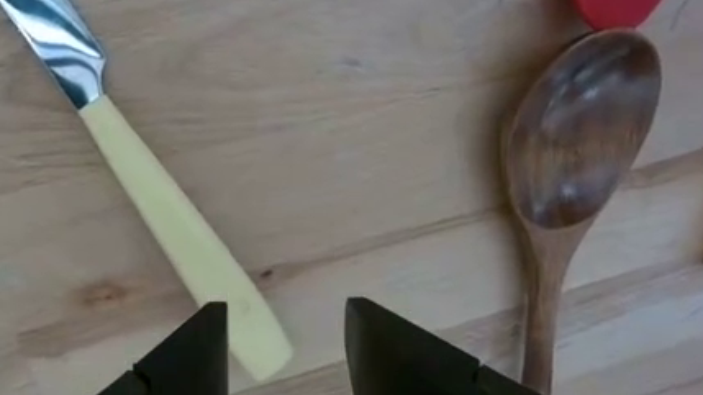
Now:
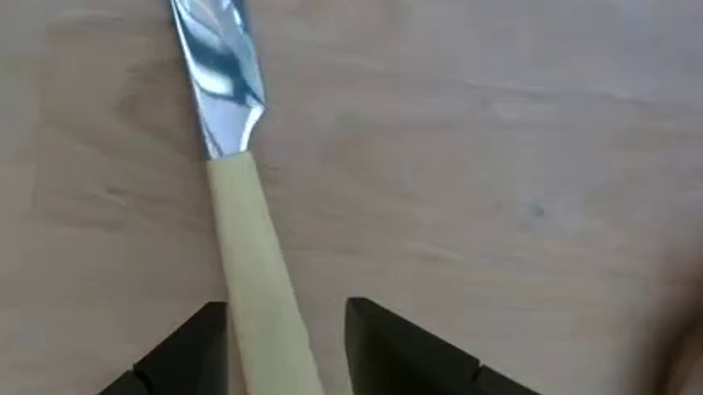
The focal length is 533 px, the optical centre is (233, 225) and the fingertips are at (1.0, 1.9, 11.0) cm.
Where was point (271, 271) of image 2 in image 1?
[158, 180]
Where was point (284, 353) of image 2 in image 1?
[185, 232]
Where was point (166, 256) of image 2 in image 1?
[80, 192]
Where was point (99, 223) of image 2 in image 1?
[23, 185]
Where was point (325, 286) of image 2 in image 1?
[206, 175]
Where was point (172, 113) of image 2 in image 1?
[42, 86]
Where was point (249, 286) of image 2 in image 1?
[147, 197]
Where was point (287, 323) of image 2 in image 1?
[184, 213]
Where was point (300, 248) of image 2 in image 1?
[174, 152]
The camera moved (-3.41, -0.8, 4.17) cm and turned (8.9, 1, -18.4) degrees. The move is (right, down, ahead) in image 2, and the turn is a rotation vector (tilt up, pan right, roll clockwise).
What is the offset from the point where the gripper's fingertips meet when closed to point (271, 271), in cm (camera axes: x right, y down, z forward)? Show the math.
Same point in image 1: (158, 180)
Lens distortion: small
Corrected for the turn = (158, 180) rotated by (-8.9, -1, 18.4) degrees = (154, 239)
Disparity in x = 154 - 271 = -117 px
Pixels from centre = 154 - 233 = -79 px
Depth = (focal length * move right - pixels from centre * move ahead) / disparity = (533 * (-3.41) - (-79) * 4.17) / (-117) = (-1817.53 - (-329.43)) / (-117) = -1488.1 / (-117) = 12.7 cm
Right of the camera = (x - centre x) * depth / focal length = (271 - 233) * 12.7 / 533 = 0.9 cm
Down from the camera = (y - centre y) * depth / focal length = (271 - 225) * 12.7 / 533 = 1.1 cm
From the fingertips = (right, down, depth) - fingertips = (0.9, 1.1, 12.7) - (1.0, 1.9, 11.0) = (-0.1, -0.8, 1.7) cm
Between the fingers? no
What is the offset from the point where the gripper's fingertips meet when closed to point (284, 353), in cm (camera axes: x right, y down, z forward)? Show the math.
Same point in image 1: (185, 232)
Lens distortion: small
Corrected for the turn = (185, 232) rotated by (-8.9, -1, 18.4) degrees = (162, 297)
Disparity in x = 162 - 284 = -122 px
Pixels from centre = 162 - 233 = -71 px
Depth = (focal length * move right - pixels from centre * move ahead) / disparity = (533 * (-3.41) - (-71) * 4.17) / (-122) = (-1817.53 - (-296.07)) / (-122) = -1521.46 / (-122) = 12.5 cm
Right of the camera = (x - centre x) * depth / focal length = (284 - 233) * 12.5 / 533 = 1.2 cm
Down from the camera = (y - centre y) * depth / focal length = (353 - 225) * 12.5 / 533 = 3.0 cm
From the fingertips = (right, down, depth) - fingertips = (1.2, 3.0, 12.5) - (1.0, 1.9, 11.0) = (0.2, 1.1, 1.5) cm
Between the fingers? maybe
